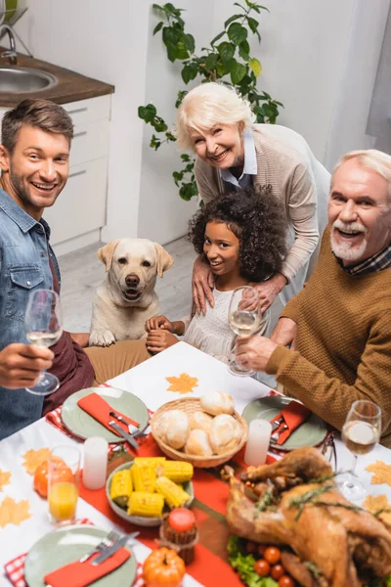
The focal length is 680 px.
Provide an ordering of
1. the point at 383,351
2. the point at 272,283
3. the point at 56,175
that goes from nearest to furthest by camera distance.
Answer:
the point at 383,351
the point at 56,175
the point at 272,283

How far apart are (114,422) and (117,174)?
111 inches

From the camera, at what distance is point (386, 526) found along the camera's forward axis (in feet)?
4.24

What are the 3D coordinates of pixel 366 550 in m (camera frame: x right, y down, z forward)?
(0.31, 0.47, 1.25)

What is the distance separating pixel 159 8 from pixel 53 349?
93.8 inches

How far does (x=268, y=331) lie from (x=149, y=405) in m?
1.01

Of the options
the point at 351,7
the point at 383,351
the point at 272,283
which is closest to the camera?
the point at 383,351

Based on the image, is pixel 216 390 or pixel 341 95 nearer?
pixel 216 390

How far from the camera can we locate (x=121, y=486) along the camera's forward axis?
1.43 meters

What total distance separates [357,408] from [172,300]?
2.61 metres

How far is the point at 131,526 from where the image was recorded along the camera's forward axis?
1.42 m

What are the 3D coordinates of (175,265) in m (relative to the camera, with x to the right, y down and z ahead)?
(-0.13, -0.18, 4.45)

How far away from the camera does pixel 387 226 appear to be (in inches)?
71.9

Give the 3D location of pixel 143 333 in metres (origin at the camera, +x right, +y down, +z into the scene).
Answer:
(-0.21, 0.16, 2.80)

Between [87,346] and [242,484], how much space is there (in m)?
1.38

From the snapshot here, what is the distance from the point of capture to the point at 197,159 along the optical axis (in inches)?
110

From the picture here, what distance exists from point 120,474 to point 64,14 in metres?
3.34

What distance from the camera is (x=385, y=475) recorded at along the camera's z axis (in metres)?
1.64

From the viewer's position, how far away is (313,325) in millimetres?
1991

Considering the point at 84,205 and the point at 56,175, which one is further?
the point at 84,205

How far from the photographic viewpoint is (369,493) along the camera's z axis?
5.18 feet

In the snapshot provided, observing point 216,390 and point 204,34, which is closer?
point 216,390

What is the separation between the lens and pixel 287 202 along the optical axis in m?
2.74
